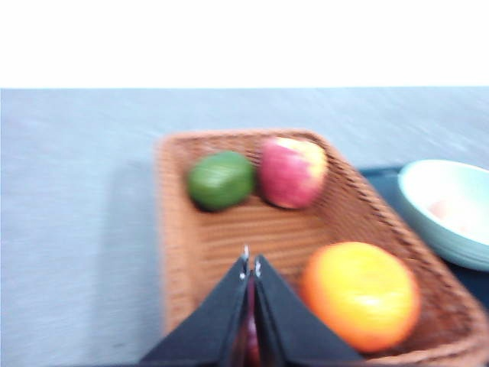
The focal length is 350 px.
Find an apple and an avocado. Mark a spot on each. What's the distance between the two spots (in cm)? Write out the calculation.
Apple: pixel (293, 168), depth ≈ 33.9 cm
Avocado: pixel (221, 179), depth ≈ 33.9 cm
Difference in the image plane ≈ 7.0 cm
Depth difference = 33.9 − 33.9 = 0.0 cm
Straight-line distance = √(difference in the image plane² + depth difference²) = √(7.0² + 0.0²) = 7.0 cm
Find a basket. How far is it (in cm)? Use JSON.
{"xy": [204, 242], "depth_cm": 32.5}
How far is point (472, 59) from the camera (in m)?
0.826
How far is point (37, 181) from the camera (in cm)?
40.5
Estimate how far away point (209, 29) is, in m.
0.649
